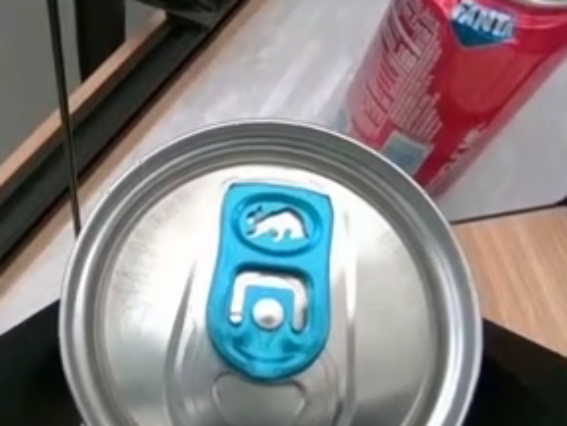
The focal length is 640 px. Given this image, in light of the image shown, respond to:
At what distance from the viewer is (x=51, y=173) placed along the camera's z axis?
268 mm

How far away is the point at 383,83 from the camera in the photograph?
264mm

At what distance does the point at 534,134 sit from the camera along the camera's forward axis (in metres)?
0.360

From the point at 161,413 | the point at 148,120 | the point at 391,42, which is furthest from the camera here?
the point at 148,120

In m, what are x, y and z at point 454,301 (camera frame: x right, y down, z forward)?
(0.022, 0.012, 0.088)

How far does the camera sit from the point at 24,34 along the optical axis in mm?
1399

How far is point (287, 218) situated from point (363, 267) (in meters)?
0.012

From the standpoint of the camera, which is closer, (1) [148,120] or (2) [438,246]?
(2) [438,246]

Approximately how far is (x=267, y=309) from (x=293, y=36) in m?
0.294

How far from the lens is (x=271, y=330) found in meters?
0.084

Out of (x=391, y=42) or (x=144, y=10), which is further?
(x=144, y=10)

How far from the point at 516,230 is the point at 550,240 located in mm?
14

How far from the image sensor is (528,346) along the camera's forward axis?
89 millimetres

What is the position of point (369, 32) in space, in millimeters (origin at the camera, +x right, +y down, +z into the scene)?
(47, -102, 372)

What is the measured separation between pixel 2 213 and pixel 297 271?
204 millimetres

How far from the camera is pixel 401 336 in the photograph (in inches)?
3.42

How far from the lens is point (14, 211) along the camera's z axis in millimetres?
255

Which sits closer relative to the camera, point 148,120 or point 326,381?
point 326,381

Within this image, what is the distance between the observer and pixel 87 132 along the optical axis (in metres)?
0.284

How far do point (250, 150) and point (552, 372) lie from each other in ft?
0.156

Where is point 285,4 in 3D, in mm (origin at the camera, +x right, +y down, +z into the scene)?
(0, -119, 368)

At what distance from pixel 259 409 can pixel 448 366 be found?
2.4cm

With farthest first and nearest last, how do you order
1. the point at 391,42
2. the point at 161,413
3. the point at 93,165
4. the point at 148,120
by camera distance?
the point at 148,120, the point at 93,165, the point at 391,42, the point at 161,413
